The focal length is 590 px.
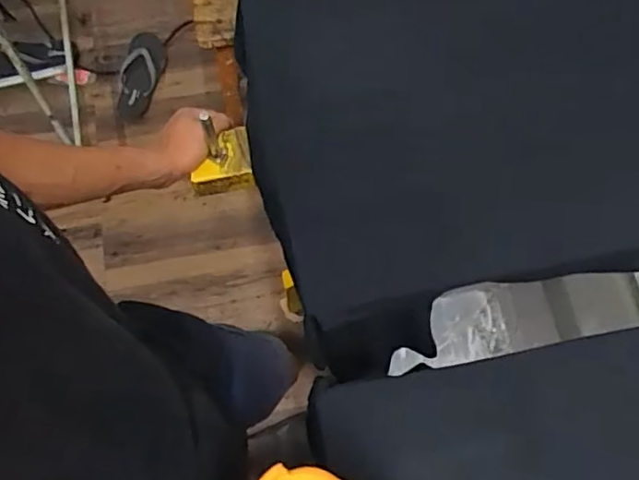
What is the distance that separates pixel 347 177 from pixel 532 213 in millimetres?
213

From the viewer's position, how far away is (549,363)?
1.774ft

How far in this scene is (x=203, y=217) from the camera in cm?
154.5

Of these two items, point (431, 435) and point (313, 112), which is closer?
point (431, 435)

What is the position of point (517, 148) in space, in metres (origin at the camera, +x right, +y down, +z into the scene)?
(0.216, -0.100, 0.646)

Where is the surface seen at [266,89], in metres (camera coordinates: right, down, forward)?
(-0.063, -0.179, 0.703)

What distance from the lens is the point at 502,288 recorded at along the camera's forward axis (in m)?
1.348

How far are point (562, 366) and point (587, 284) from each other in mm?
868

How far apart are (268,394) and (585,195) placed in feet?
1.534

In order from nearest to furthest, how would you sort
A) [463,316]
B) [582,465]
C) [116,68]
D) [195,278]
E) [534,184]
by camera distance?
[582,465], [534,184], [463,316], [195,278], [116,68]

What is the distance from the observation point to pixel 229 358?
69.3 cm

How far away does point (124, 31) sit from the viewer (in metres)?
1.766

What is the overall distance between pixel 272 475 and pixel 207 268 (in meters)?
1.170

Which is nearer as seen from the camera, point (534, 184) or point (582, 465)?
point (582, 465)

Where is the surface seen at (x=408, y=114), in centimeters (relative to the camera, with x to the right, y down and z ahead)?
(10.3, -14.4, 68.2)

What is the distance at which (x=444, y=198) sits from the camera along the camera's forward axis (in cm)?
68.1

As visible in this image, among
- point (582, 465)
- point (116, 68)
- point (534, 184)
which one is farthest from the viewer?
point (116, 68)

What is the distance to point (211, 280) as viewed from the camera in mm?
1456

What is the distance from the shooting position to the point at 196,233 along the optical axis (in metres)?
1.525

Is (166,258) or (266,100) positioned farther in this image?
(166,258)

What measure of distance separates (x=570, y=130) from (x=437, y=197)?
0.155 metres

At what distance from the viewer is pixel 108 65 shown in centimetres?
169.4

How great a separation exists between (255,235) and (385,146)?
2.853ft
